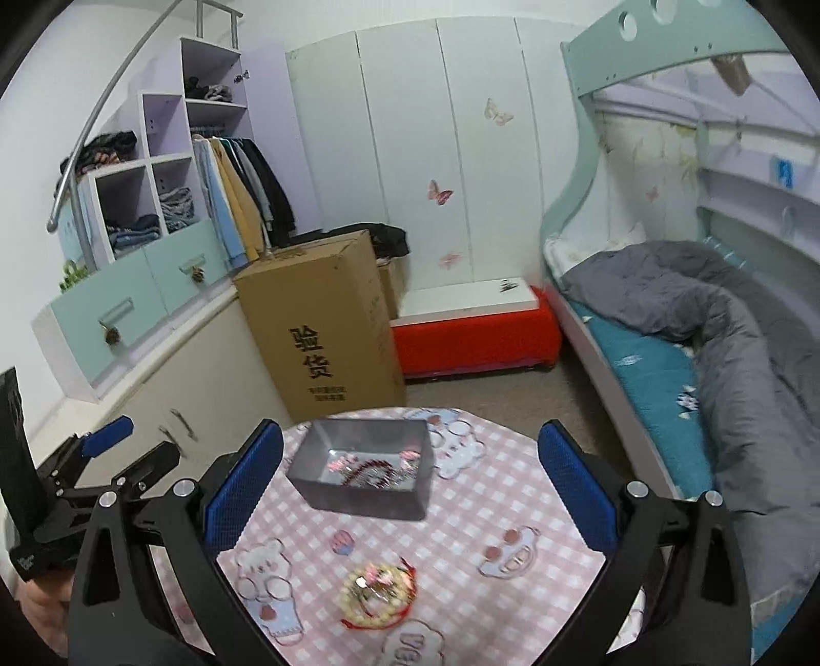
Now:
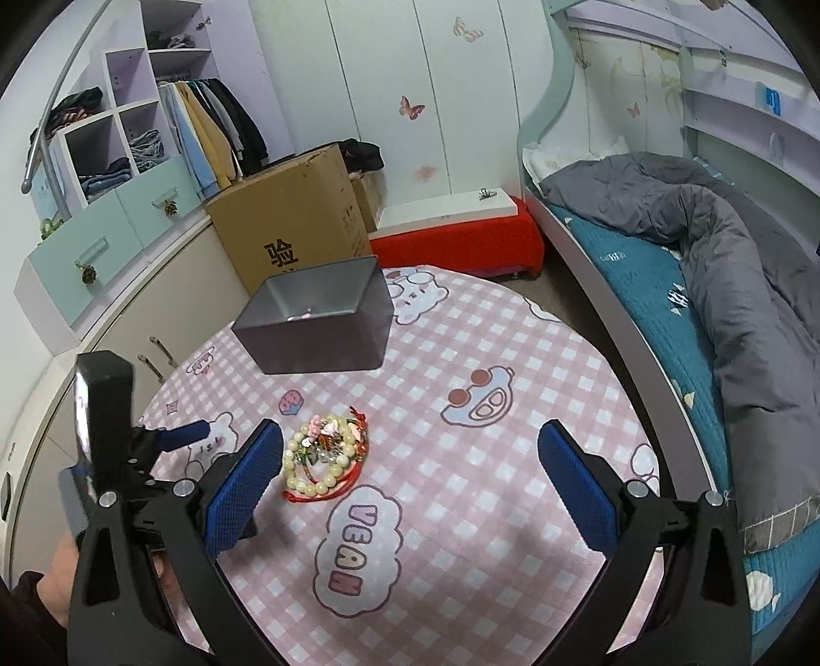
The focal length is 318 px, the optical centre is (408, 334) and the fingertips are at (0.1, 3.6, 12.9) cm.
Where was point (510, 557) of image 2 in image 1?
out of view
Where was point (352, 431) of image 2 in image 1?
[403, 579]
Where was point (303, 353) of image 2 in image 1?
[350, 495]
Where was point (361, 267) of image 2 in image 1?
[411, 428]
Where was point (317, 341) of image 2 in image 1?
[365, 491]
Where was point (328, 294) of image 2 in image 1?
[372, 432]
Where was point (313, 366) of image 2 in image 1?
[361, 510]
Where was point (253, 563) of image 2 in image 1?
out of view
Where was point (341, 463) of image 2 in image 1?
[395, 604]
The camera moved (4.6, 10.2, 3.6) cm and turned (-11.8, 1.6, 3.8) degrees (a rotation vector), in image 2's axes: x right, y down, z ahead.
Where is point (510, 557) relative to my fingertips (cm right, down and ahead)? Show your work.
Match in image 1: out of view, so can't triangulate
Depth ≈ 15.0 cm
Right of the camera ≈ 6.2 cm
Down from the camera ≈ 13.6 cm
From the fingertips = (right, down, depth) − fingertips = (6.2, 13.6, 15.0) − (0.1, 3.6, 12.9) = (6.1, 10.0, 2.1) cm
If I closed now, would that point be between the fingertips? no
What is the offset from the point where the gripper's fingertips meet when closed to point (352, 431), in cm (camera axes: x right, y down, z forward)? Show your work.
Match in image 1: (403, 579)
Lens distortion: too large to triangulate
Depth ≈ 23.3 cm
Right of the camera ≈ -4.3 cm
Down from the camera ≈ 7.4 cm
From the fingertips = (right, down, depth) − fingertips = (-4.3, 7.4, 23.3) − (0.1, 3.6, 12.9) = (-4.4, 3.8, 10.4) cm
If I closed now, would that point be between the fingertips? no
